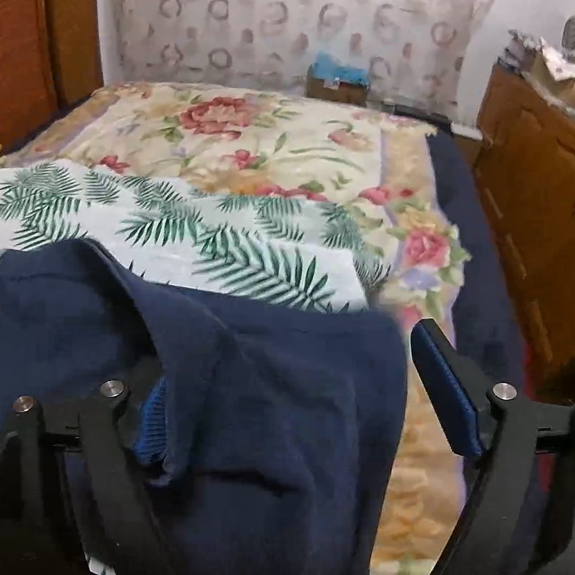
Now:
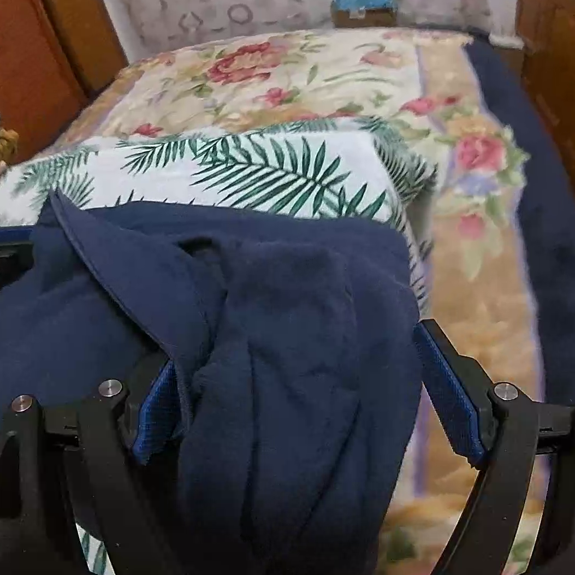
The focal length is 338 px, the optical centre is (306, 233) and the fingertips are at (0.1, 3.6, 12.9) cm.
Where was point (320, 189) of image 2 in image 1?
[310, 302]
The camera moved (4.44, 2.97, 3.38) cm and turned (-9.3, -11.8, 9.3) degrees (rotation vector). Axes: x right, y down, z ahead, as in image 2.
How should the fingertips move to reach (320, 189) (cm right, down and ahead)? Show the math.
Same point in image 1: (310, 302)
Lens distortion: small
Corrected for the turn = (310, 302) rotated by (9.3, 11.8, -9.3) degrees = (387, 240)
Disparity in x = 387 - 320 = 67 px
Pixels from centre = 387 - 306 = 81 px
Depth = (focal length * move right - pixels from centre * move ahead) / disparity = (338 * 4.44 - 81 * 3.38) / 67 = (1500.72 - 273.78) / 67 = 1226.94 / 67 = 18.3 cm
Right of the camera = (x - centre x) * depth / focal length = (320 - 306) * 18.3 / 338 = 0.8 cm
Down from the camera = (y - centre y) * depth / focal length = (189 - 233) * 18.3 / 338 = -2.4 cm
Offset = (right, down, depth) - fingertips = (0.8, -2.4, 18.3) - (0.1, 3.6, 12.9) = (0.7, -6.0, 5.4) cm
If I closed now, would that point be between the fingertips? no
